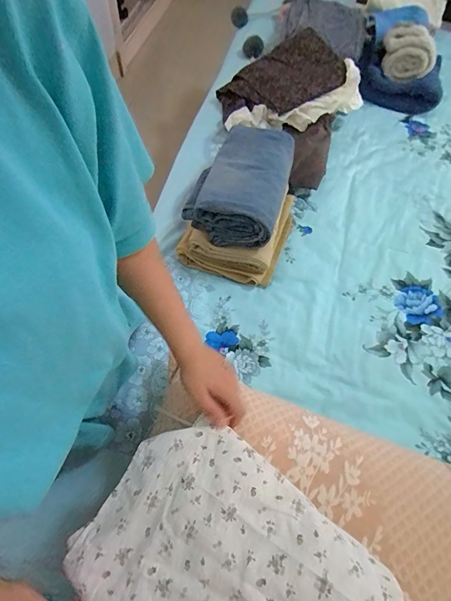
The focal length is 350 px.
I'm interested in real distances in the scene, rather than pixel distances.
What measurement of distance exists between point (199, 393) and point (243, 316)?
34.8 cm

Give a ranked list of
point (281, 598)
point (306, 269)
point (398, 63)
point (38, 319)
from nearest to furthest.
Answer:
point (38, 319), point (281, 598), point (306, 269), point (398, 63)

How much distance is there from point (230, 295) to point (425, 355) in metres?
0.459

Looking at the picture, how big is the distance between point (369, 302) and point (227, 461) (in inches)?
22.25

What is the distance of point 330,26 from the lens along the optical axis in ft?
3.758

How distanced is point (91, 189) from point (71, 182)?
0.019 meters

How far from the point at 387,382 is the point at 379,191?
540 millimetres

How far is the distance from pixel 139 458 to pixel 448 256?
2.962 ft

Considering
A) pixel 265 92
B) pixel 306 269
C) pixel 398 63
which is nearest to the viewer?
pixel 306 269

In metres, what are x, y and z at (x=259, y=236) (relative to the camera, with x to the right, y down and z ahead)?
(0.070, -0.133, 0.720)

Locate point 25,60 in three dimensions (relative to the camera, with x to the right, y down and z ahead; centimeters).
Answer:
(-11.2, -13.5, 19.4)

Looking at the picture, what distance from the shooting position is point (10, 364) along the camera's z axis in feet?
0.822

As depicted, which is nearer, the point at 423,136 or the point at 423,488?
the point at 423,488

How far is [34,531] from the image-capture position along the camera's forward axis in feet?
1.732

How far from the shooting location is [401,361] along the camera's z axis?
0.770 meters

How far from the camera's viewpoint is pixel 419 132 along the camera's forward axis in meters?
1.106

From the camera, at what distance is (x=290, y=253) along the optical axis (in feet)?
2.825

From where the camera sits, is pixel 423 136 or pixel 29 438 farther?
pixel 423 136

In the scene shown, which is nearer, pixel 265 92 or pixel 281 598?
pixel 281 598

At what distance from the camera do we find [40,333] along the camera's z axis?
264 millimetres

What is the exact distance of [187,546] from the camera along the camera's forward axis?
1.234ft

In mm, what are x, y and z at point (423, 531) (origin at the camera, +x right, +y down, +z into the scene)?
(262, 306, 458)

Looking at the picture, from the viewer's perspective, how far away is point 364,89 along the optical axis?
3.783 feet
